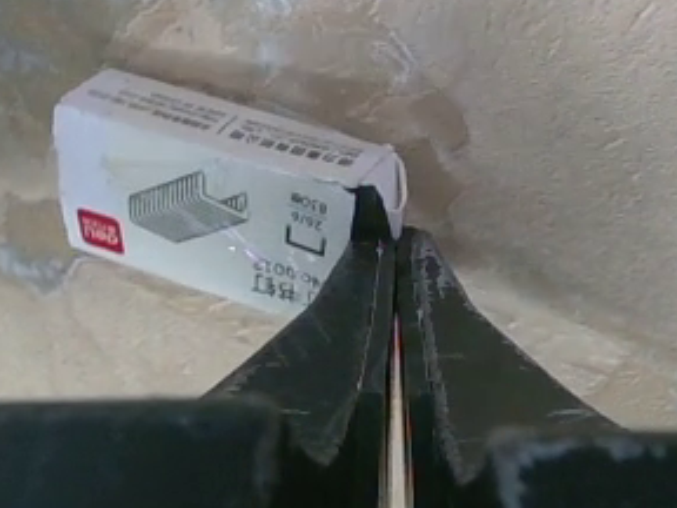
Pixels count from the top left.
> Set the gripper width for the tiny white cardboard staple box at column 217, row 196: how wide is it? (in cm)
3.2cm
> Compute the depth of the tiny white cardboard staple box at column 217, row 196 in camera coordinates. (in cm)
14.7cm
